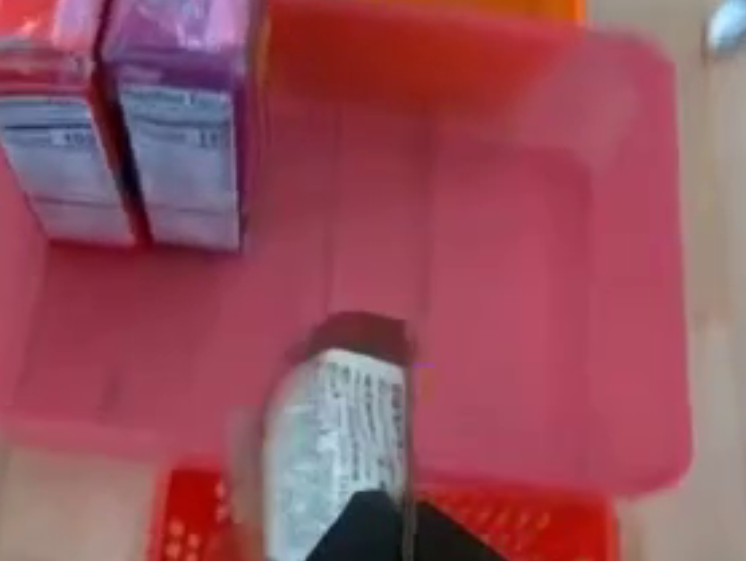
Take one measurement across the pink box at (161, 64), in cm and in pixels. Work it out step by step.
Real span ≈ 4.4 cm
Edges: (103, 59), (253, 73)
Span in pixels = sqrt((253 - 103)^2 + (73 - 59)^2) = 151 px
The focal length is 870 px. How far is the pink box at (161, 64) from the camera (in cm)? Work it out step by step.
Depth = focal length * real span / span in pixels = 870 * 4.4 / 151 = 25.4 cm
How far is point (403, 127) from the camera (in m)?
0.394
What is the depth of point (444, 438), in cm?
35.1
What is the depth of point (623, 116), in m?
0.361
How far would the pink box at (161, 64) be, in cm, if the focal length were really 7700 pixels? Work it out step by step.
Depth = focal length * real span / span in pixels = 7700 * 4.4 / 151 = 224.4 cm
